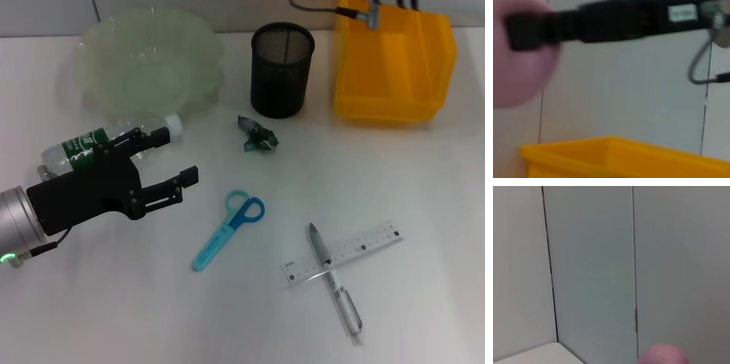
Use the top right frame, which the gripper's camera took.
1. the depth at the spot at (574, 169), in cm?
It's about 50.4 centimetres away.
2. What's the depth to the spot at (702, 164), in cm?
It's 55.8 centimetres away.
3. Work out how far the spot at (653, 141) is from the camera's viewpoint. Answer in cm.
It's roughly 78.0 centimetres from the lens.
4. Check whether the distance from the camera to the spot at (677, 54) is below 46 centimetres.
no
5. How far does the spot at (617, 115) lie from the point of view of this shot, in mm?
The spot at (617, 115) sits about 697 millimetres away.
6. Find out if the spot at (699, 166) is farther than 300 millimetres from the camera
yes
